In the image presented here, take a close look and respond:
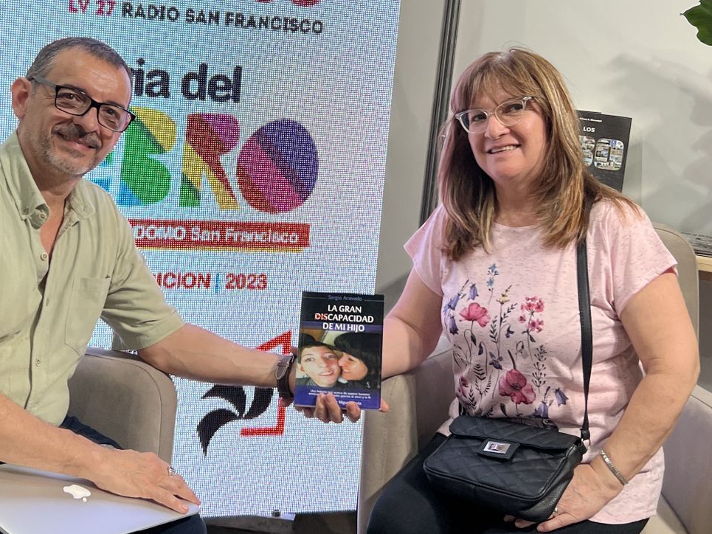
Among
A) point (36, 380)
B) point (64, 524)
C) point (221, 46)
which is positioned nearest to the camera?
point (64, 524)

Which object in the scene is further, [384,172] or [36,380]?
[384,172]

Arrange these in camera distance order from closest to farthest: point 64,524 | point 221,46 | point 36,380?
1. point 64,524
2. point 36,380
3. point 221,46

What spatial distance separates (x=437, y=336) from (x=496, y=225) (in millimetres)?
336

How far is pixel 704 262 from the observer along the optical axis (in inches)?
103

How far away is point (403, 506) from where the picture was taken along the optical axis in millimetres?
1974

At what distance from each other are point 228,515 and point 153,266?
2.44 feet

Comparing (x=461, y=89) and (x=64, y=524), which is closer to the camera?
(x=64, y=524)

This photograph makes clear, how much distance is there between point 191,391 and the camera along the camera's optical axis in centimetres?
264

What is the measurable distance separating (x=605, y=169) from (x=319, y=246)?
2.88 feet

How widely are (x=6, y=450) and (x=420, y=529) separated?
810 mm

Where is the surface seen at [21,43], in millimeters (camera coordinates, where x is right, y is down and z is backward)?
(-827, -554, -2336)

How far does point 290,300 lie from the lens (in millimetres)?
2675

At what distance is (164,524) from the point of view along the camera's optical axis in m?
1.72

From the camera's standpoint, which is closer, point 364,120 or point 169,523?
point 169,523

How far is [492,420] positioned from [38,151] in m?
1.05

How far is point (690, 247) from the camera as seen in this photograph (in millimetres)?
2426

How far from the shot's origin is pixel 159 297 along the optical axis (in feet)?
6.91

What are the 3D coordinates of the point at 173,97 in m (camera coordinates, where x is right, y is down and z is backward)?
(-0.48, -0.44, -2.50)

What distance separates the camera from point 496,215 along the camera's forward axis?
6.92 feet

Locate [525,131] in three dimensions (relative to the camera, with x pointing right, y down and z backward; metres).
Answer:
(0.34, -0.27, -1.98)

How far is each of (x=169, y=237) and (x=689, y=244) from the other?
4.33 ft

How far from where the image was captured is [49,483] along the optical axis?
5.48 ft
